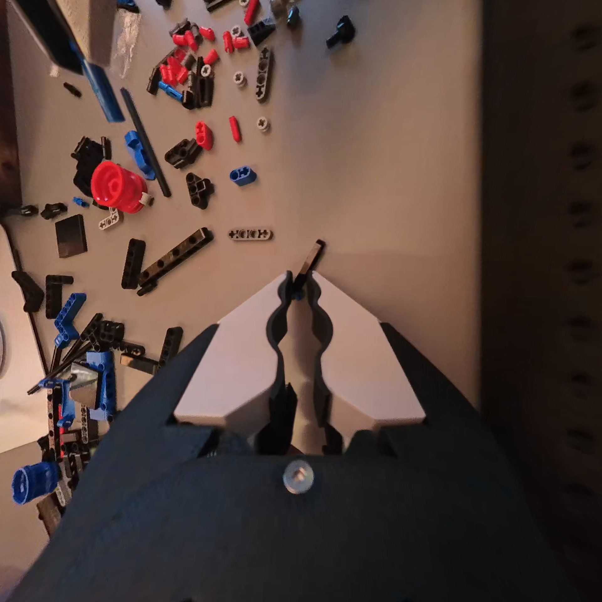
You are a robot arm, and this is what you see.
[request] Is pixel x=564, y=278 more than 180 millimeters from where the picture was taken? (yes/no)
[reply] no
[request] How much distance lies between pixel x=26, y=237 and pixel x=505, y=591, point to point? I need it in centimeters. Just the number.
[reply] 37.1
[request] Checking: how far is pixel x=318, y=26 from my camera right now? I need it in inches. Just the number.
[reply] 5.8
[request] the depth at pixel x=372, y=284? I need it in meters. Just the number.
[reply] 0.142
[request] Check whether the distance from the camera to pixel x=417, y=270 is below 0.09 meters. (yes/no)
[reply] no
